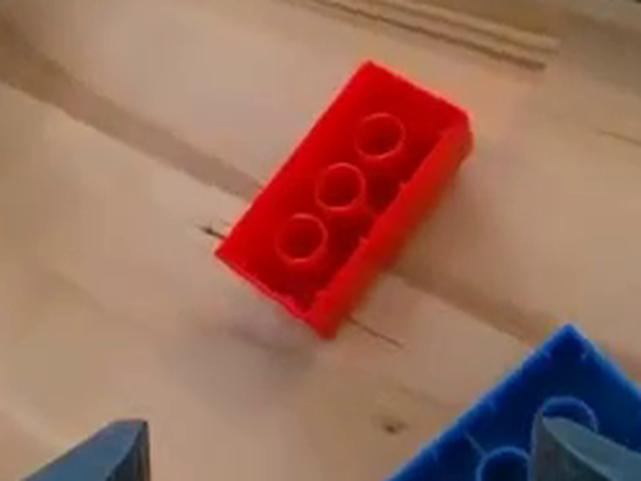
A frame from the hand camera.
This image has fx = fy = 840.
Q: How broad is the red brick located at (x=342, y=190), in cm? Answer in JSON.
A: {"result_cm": 3.6}
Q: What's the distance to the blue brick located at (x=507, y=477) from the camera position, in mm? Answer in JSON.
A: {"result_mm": 179}
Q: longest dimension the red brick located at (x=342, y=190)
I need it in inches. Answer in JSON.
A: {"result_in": 2.5}
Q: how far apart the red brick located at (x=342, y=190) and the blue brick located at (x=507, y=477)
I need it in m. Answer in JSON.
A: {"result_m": 0.079}
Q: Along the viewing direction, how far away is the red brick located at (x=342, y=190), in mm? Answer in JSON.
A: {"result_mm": 209}
